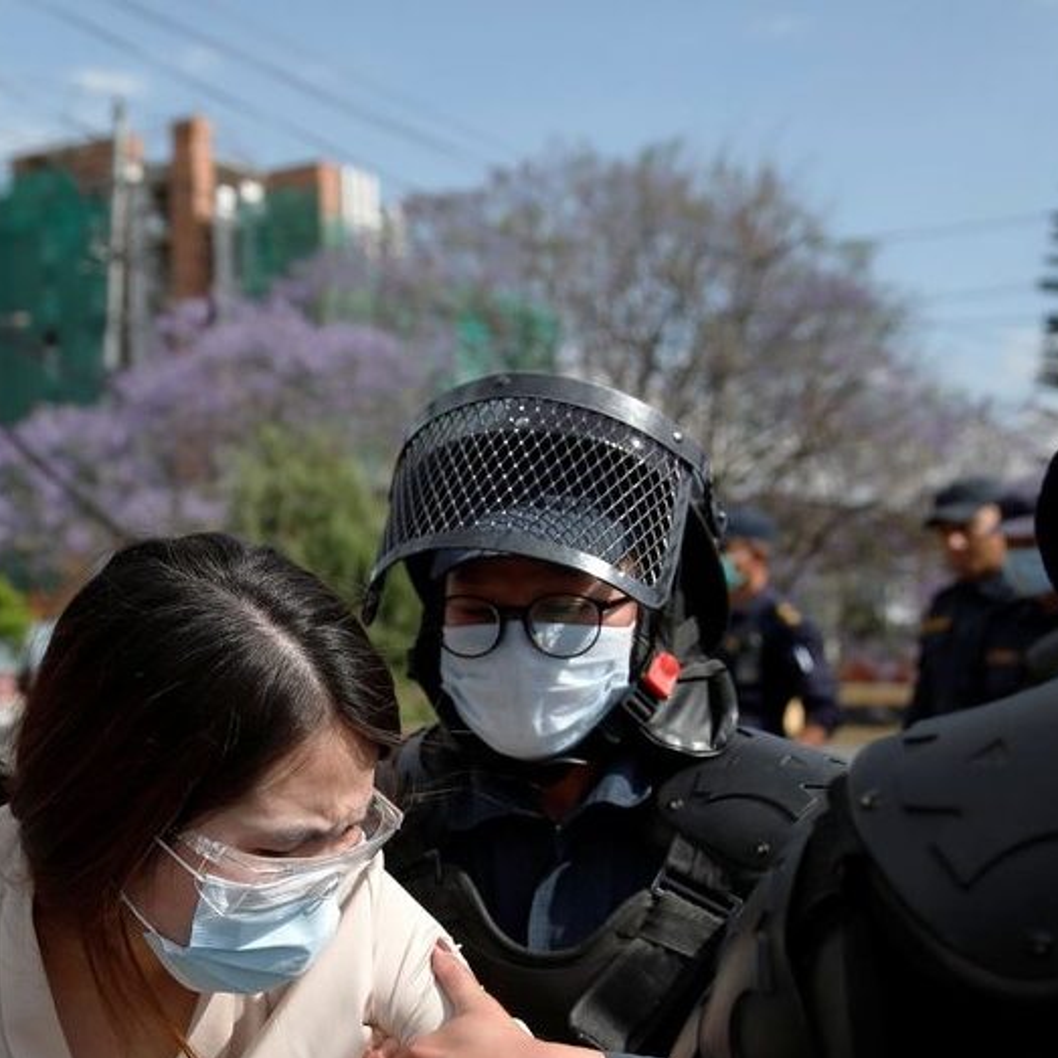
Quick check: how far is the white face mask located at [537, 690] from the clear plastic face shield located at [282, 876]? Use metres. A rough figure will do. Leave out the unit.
0.3
